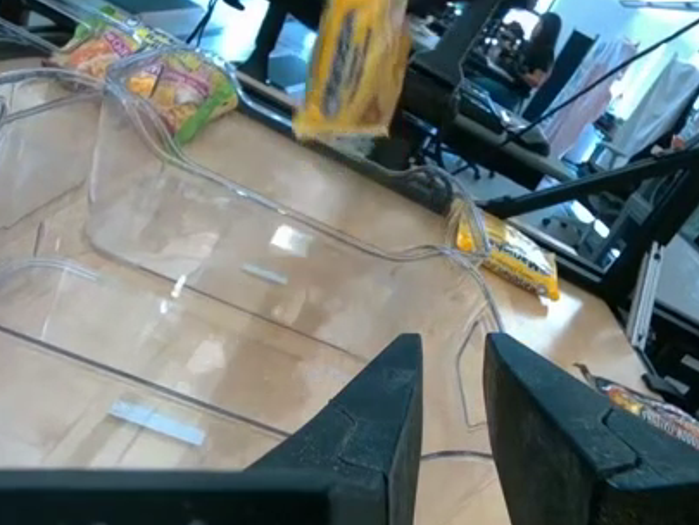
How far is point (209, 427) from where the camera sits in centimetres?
28.4

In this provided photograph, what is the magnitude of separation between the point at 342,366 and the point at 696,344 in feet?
2.128

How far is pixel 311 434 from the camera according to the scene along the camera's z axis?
6.8 centimetres

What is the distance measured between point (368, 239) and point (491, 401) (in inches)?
18.53

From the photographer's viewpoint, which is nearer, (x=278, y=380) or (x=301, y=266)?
(x=278, y=380)

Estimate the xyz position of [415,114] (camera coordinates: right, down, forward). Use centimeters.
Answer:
(8.3, -18.3, 69.1)

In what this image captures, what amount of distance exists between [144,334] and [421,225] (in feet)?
1.361

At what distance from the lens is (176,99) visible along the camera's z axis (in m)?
0.537

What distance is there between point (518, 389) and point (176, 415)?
235 millimetres

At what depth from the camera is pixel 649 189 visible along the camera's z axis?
710mm

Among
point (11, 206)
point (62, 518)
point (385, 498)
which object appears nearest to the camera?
point (62, 518)

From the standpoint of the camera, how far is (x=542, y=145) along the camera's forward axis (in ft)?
3.695

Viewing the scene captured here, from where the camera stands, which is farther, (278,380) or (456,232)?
(456,232)

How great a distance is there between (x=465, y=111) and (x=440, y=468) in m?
0.890

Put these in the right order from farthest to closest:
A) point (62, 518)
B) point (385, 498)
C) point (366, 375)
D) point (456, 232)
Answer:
point (456, 232) > point (366, 375) > point (385, 498) > point (62, 518)

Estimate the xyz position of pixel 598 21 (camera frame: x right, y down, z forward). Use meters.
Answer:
(2.103, -2.040, 4.543)

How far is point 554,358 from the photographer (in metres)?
0.529

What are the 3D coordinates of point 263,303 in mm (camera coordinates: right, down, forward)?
(-58, 28, 392)

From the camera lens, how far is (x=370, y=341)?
1.348 ft

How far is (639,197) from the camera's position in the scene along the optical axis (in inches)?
28.37

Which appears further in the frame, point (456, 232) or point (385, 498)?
point (456, 232)

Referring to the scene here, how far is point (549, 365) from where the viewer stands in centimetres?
8.5

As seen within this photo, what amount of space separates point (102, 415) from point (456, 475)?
19.6 cm
